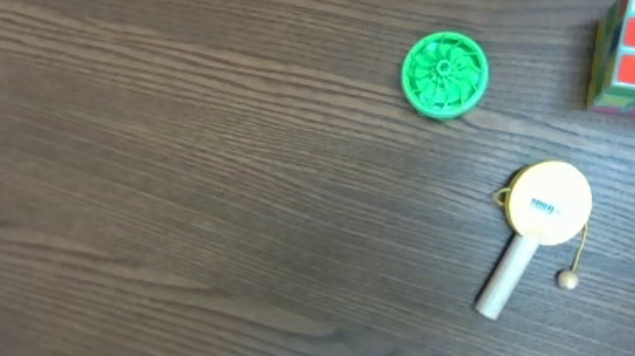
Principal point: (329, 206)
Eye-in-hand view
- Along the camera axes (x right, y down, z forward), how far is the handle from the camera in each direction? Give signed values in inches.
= (4.5, 0.9, 12.6)
